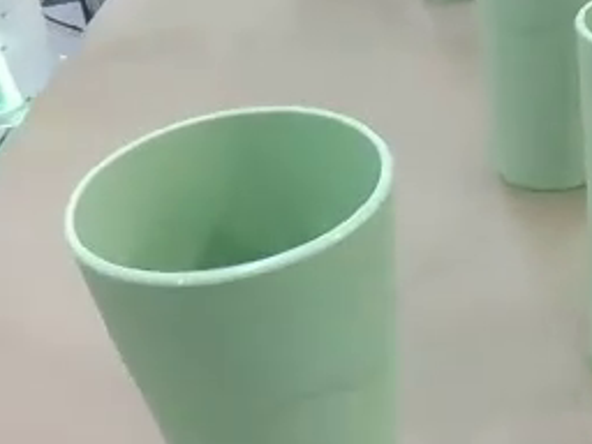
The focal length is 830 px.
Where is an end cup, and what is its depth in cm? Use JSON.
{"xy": [255, 345], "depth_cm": 19.5}
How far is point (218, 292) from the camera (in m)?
0.184
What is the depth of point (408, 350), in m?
0.398
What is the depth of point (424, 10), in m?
0.803
